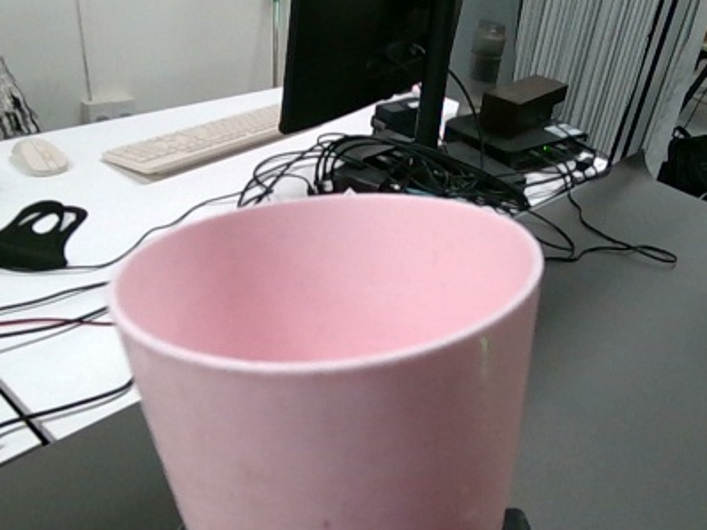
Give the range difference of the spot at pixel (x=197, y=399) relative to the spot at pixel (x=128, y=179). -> -1037 mm
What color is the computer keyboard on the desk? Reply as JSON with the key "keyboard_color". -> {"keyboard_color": "white"}
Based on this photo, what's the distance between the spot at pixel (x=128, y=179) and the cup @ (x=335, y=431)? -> 1108 mm
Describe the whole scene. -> A pink round container with an open top fills the foreground, in front of white and dark grey surfaces. Behind it are a black monitor, a pale keyboard and mouse, some dark boxes and a heap of tangled black cables. A pale wall and grey vertical slats or folds are in the background.
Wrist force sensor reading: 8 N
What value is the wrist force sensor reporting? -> The wrist force sensor is reporting 8 N.
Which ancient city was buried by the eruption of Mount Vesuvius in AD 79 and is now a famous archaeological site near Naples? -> The city was Pompeii.
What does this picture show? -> A pink, cup-like container stands in front of a desk with a monitor, a keyboard, a mouse and a tangle of black cables.
